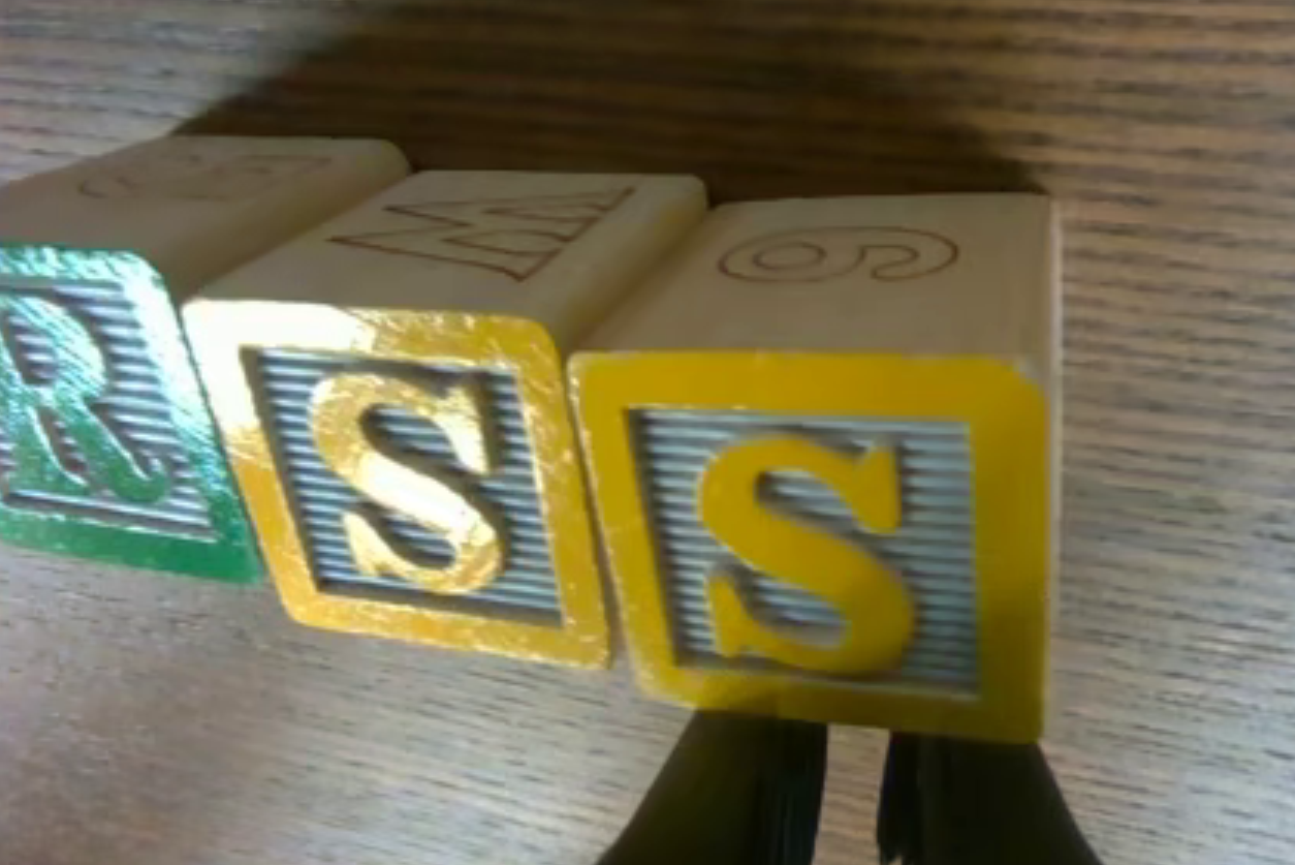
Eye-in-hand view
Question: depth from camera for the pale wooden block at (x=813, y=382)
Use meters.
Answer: 0.061 meters

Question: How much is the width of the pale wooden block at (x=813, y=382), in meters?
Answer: 0.030 meters

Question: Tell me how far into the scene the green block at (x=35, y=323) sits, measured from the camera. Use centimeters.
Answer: 7.6 centimeters

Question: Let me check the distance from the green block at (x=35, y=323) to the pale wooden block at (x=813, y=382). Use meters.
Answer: 0.061 meters

